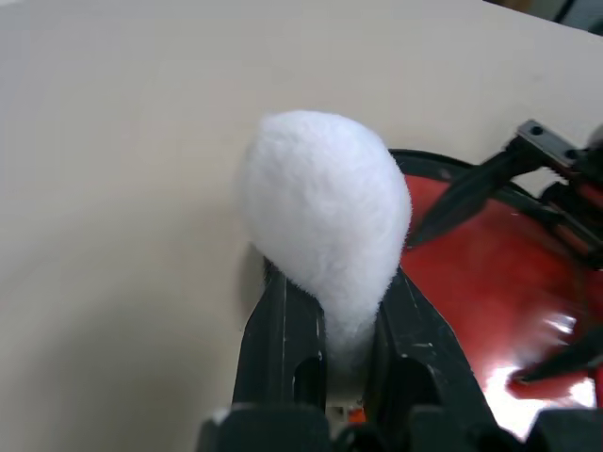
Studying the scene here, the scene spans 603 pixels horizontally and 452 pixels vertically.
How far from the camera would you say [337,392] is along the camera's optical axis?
0.233 feet

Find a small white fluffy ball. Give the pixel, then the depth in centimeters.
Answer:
(325,212), 6.4 centimeters

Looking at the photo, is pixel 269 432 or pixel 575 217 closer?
pixel 269 432

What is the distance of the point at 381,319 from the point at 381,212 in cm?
1.9

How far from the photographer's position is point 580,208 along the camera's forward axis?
0.637 ft

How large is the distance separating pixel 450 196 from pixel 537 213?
60mm

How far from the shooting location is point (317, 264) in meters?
0.066

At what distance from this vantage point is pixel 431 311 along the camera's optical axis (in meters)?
0.066

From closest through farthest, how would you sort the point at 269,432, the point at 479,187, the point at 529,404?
1. the point at 269,432
2. the point at 529,404
3. the point at 479,187

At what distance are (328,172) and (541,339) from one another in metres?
0.168

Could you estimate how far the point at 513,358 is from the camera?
6.56 inches

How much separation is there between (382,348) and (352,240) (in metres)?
0.019

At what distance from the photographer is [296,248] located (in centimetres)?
6.7

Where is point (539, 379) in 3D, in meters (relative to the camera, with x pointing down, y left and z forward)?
(0.066, -0.104, 0.160)

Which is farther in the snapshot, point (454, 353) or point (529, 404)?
point (529, 404)

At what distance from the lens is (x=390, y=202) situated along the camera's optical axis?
6.7 cm

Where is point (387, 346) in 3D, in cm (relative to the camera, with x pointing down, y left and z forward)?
(1.9, -1.4, 6.1)

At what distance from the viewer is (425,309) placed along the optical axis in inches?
2.60
